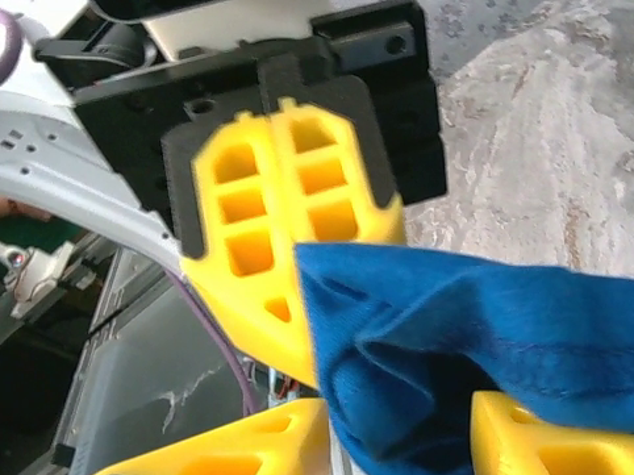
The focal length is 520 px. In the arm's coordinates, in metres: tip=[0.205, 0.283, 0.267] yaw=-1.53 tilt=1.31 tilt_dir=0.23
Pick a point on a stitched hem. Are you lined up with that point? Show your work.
Stitched hem: pixel (603, 355)
Going straight down, the gripper lands at: (399, 418)
Offset right in the image ≈ 0.039 m
Offset up in the image ≈ -0.004 m
Image right, in the arm's axes = (cos(yaw), sin(yaw)) = (cos(-1.53), sin(-1.53)) = (0.041, -0.999)
Image up, in the arm's axes = (-sin(yaw), cos(yaw)) = (0.999, 0.041)
Move = offset right * image right + offset up * image up = 0.039 * (0.041, -0.999) + (-0.004) * (0.999, 0.041) = (-0.002, -0.039) m
Goal = tip + move = (0.205, 0.283) + (-0.002, -0.039) = (0.203, 0.244) m
Distance to move = sqrt((-0.002)^2 + (-0.039)^2) = 0.039 m
Lined up (within 0.02 m)? 0.039 >= 0.02, so no
